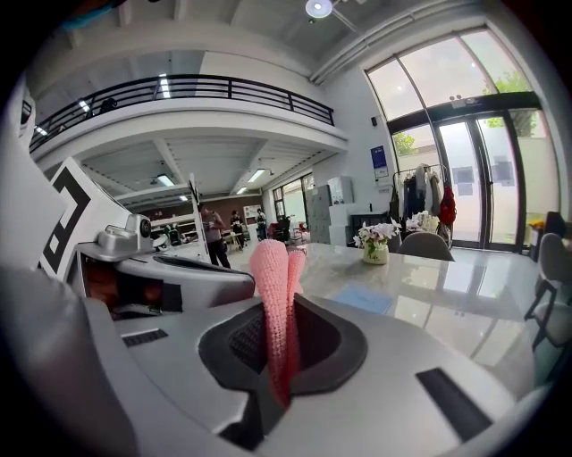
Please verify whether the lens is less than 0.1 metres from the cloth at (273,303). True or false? true
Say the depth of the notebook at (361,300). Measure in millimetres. 342
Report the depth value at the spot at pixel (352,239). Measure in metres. 3.09
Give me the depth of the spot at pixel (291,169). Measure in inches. 186
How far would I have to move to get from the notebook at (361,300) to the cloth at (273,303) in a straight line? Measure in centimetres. 39
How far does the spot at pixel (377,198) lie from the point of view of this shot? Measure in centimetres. 266
